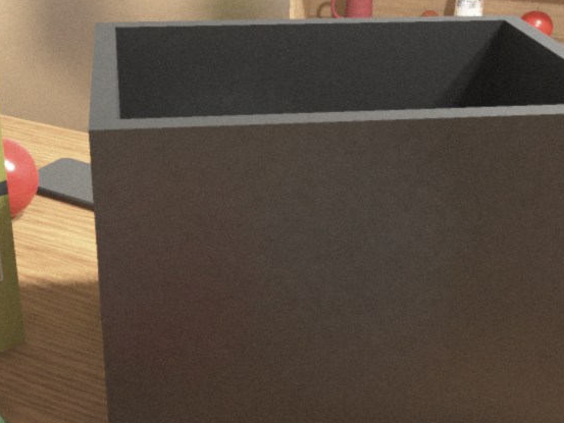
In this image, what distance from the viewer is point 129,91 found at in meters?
0.612

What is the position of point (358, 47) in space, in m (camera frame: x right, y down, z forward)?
(0.054, -0.115, 0.626)

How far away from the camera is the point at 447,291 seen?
1.647 feet

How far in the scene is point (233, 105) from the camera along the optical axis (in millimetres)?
629

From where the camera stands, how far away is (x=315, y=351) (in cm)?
50.5

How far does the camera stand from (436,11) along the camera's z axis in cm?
224.8

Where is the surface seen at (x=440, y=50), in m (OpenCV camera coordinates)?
(0.113, -0.115, 0.637)

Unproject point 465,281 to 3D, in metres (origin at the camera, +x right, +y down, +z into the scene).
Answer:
(0.103, 0.039, 0.501)

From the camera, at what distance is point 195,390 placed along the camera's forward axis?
504 millimetres

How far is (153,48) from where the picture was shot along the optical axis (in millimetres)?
601

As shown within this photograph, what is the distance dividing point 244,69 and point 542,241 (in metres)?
0.239

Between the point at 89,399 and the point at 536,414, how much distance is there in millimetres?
286

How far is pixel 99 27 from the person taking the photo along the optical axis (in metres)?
0.590

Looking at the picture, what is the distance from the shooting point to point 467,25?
2.076ft
